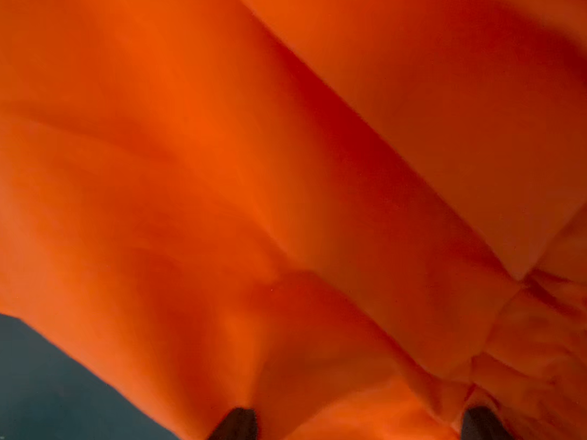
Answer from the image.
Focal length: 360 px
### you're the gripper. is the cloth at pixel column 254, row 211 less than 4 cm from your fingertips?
No.

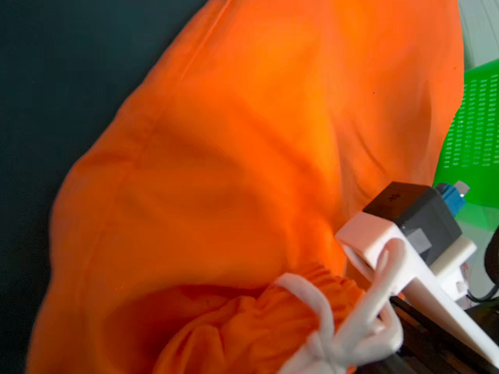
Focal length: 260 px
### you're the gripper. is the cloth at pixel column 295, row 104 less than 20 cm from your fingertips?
Yes.

